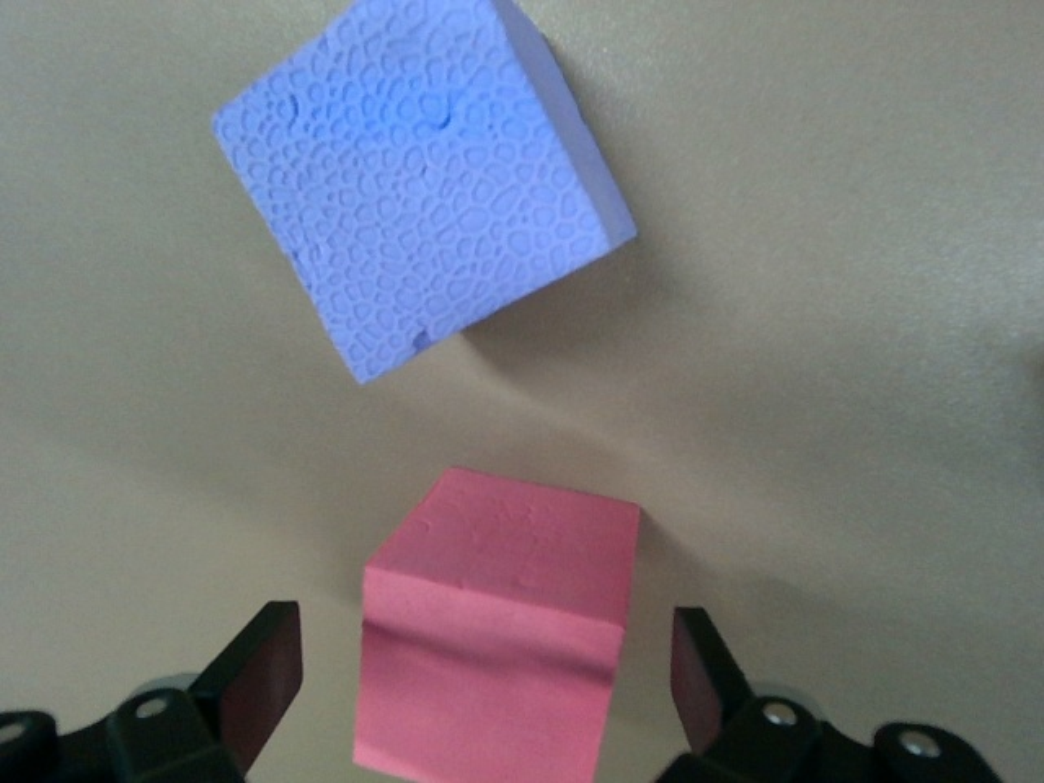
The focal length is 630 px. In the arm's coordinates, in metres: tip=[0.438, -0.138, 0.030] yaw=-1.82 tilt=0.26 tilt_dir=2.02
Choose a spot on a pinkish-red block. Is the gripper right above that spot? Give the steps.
Pinkish-red block: pixel (498, 591)
Spot straight below the gripper: (487, 637)
Error right in the picture: about 0.008 m
Error up in the picture: about 0.025 m
Picture right, in the arm's axes = (cos(yaw), sin(yaw)) = (cos(-1.82), sin(-1.82)) = (-0.247, -0.969)
Picture up, in the arm's axes = (-sin(yaw), cos(yaw)) = (0.969, -0.247)
Move = error right * picture right + error up * picture up = 0.008 * (-0.247, -0.969) + 0.025 * (0.969, -0.247) = (0.022, -0.014) m
New position = tip + move = (0.438, -0.138) + (0.022, -0.014) = (0.460, -0.152) m
Distance to move = sqrt(0.022^2 + (-0.014)^2) = 0.026 m
Lined up (within 0.02 m)? 0.026 >= 0.02, so no
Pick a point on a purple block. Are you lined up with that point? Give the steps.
Purple block: pixel (415, 155)
Spot straight below the gripper: (487, 637)
Error right in the picture: about -0.003 m
Error up in the picture: about 0.115 m
Picture right, in the arm's axes = (cos(yaw), sin(yaw)) = (cos(-1.82), sin(-1.82)) = (-0.247, -0.969)
Picture up, in the arm's axes = (-sin(yaw), cos(yaw)) = (0.969, -0.247)
Move = error right * picture right + error up * picture up = -0.003 * (-0.247, -0.969) + 0.115 * (0.969, -0.247) = (0.112, -0.025) m
New position = tip + move = (0.438, -0.138) + (0.112, -0.025) = (0.550, -0.163) m
Distance to move = sqrt(0.112^2 + (-0.025)^2) = 0.115 m
Lined up (within 0.02 m)? 0.115 >= 0.02, so no
